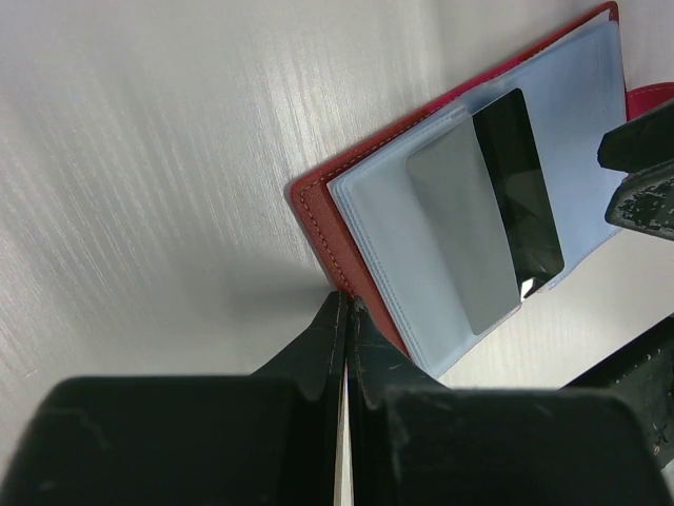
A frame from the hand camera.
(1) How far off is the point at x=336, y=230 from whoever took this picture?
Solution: 0.138 m
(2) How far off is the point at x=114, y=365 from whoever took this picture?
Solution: 0.121 m
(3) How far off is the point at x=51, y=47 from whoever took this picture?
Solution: 0.096 m
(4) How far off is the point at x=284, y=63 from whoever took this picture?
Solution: 0.120 m
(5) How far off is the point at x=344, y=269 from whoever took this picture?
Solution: 0.144 m
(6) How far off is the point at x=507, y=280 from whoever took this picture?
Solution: 0.169 m
